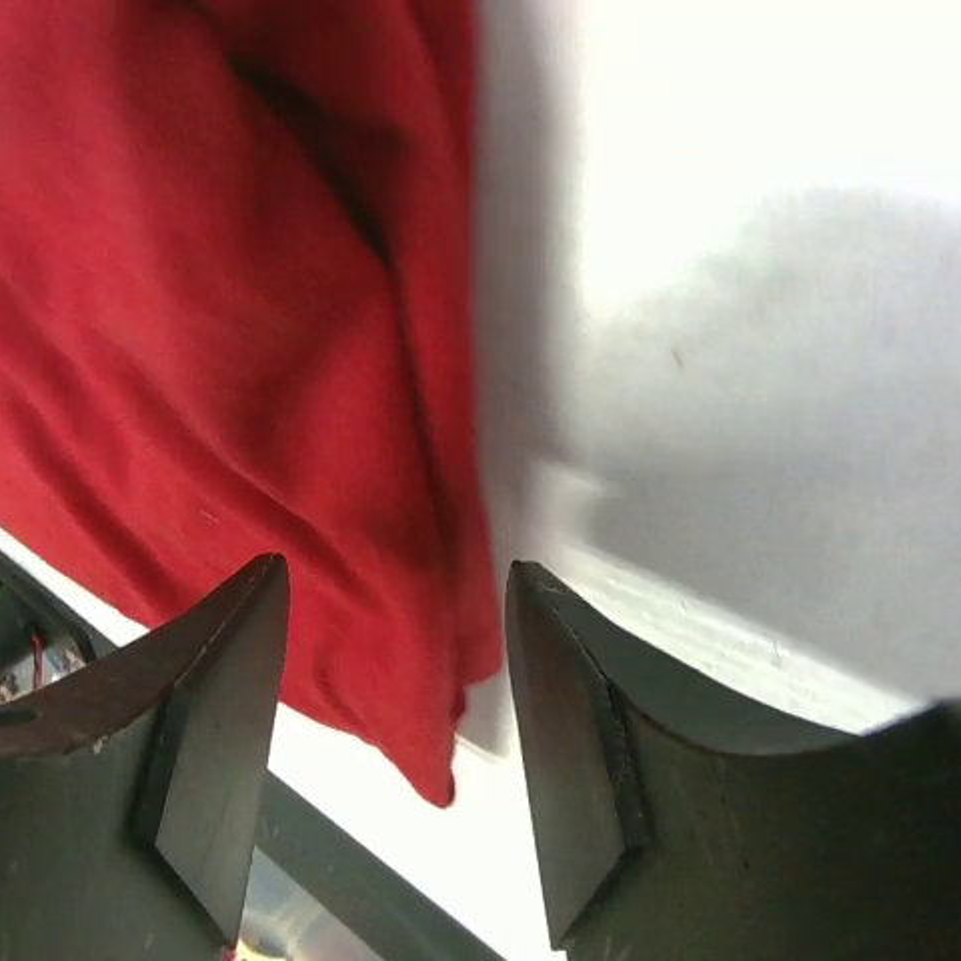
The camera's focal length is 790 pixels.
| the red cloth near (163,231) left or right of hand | Left |
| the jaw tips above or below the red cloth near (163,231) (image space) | Below |
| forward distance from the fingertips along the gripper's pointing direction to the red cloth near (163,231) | 1 inch |
